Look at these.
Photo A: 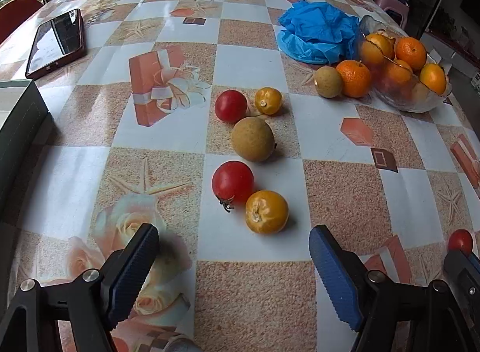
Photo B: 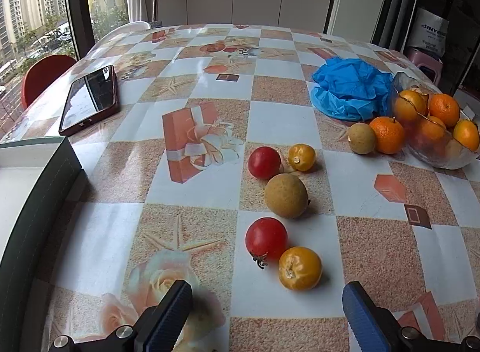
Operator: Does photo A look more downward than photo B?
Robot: yes
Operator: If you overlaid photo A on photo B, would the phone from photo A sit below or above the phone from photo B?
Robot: above
